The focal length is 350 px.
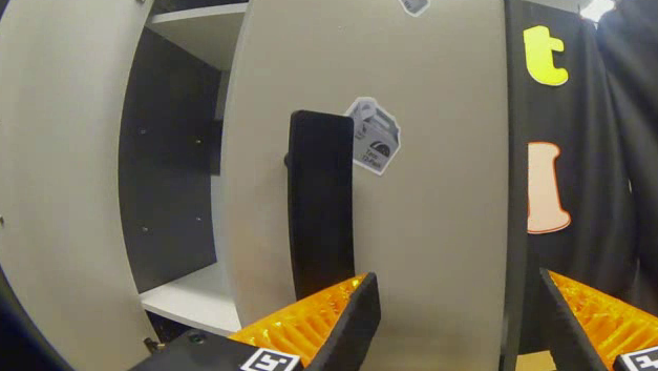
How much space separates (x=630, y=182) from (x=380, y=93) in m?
1.00

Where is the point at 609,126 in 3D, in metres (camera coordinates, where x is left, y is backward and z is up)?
(-0.880, -0.775, 0.192)

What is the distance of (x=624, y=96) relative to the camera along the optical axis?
0.72 metres

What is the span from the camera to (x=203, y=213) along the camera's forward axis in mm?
648

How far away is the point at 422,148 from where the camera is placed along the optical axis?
27.2 centimetres

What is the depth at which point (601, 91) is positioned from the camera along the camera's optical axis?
0.79 meters

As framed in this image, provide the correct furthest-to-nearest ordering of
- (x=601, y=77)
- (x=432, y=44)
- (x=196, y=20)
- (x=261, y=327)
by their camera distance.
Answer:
(x=601, y=77) > (x=196, y=20) > (x=432, y=44) > (x=261, y=327)

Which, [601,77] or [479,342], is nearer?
[479,342]

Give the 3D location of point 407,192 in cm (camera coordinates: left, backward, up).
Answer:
(-6.5, -27.5, -0.7)

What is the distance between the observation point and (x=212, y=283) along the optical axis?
0.58 meters

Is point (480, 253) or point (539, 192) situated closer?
point (480, 253)

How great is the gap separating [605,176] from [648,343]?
103.5cm

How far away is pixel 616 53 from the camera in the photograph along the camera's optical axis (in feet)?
2.36

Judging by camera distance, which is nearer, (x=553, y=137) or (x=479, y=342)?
(x=479, y=342)

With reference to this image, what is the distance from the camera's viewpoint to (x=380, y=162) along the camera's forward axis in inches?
10.65

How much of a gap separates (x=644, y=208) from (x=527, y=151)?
844mm

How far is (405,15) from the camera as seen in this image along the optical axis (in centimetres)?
26.1

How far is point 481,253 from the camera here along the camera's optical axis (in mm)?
286

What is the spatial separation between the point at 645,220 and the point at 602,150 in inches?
11.90

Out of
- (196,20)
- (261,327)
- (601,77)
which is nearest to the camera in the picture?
(261,327)

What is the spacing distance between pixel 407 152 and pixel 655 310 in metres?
1.08

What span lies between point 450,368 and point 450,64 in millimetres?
359

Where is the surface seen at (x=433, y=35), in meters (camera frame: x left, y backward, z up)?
(-0.088, -0.265, 0.155)
